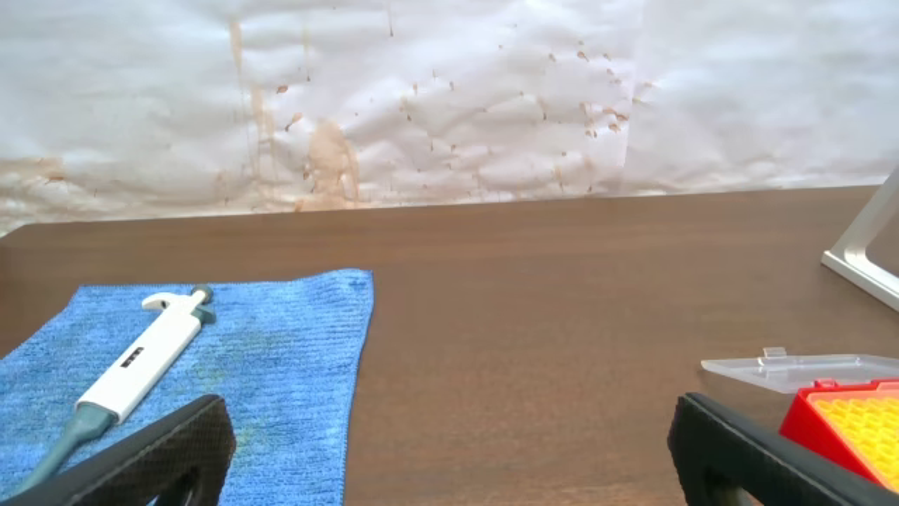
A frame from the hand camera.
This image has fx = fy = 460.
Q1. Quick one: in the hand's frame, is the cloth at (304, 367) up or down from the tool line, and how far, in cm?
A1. Down: 15.6cm.

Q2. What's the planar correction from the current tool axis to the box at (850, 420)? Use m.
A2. Right: 0.197m, down: 0.099m.

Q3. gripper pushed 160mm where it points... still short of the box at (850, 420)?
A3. No.

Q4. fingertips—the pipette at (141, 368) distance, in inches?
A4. 12.6in.

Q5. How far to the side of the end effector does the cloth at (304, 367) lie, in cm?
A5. Left: 11.6cm.

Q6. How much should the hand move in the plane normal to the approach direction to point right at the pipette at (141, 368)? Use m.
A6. Left: 0.227m, down: 0.146m.

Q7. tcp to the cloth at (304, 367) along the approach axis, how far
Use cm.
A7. 19.2cm.

